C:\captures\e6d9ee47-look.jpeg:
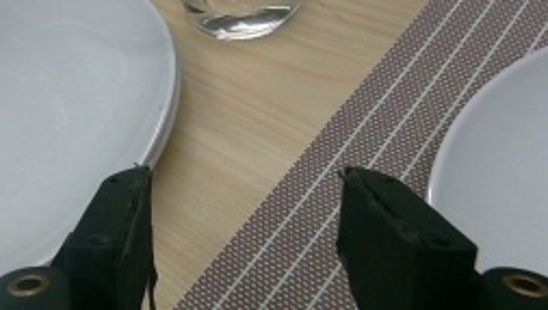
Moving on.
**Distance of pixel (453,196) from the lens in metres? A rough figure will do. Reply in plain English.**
The range from the camera to pixel (453,196) is 0.17 m.

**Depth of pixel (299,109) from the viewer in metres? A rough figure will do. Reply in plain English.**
Along the camera's viewing axis, pixel (299,109) is 0.21 m out.

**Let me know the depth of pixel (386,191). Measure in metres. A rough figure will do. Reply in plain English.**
In camera coordinates, pixel (386,191) has a depth of 0.08 m.

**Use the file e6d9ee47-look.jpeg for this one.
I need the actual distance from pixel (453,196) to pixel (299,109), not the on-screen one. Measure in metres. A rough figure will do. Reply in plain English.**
Going straight from pixel (453,196) to pixel (299,109) covers 0.08 m.

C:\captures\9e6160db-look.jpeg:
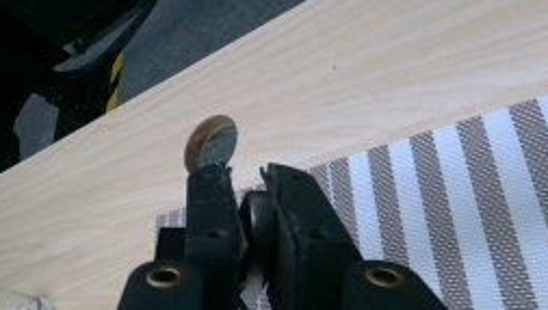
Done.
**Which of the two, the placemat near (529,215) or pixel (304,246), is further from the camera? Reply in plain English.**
Comparing pixel (304,246) and the placemat near (529,215), the more distant object is the placemat near (529,215).

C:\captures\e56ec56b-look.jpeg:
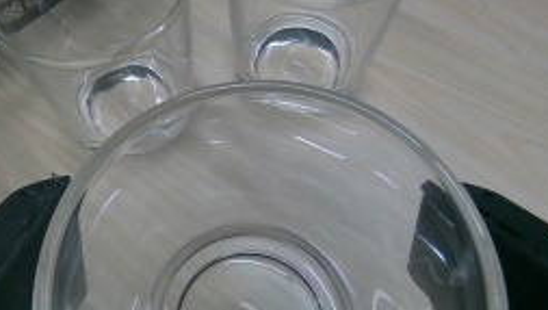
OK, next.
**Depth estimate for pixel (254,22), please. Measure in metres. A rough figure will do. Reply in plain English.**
Measured from the camera, pixel (254,22) is 0.19 m away.

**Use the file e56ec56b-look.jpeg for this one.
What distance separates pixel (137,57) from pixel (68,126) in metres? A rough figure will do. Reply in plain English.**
Measured point to point, pixel (137,57) and pixel (68,126) are 0.07 m apart.

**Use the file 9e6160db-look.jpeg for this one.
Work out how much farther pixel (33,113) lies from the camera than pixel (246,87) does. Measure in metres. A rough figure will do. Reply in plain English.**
Subtracting the depth of pixel (246,87) from that of pixel (33,113) gives 1.60 m.

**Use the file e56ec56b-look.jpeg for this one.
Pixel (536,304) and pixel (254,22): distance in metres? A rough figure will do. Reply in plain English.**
A straight line from pixel (536,304) to pixel (254,22) would be 0.14 m long.

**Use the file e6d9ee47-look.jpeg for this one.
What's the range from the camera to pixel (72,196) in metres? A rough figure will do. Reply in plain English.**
Pixel (72,196) lies at roughly 0.19 m from the camera.

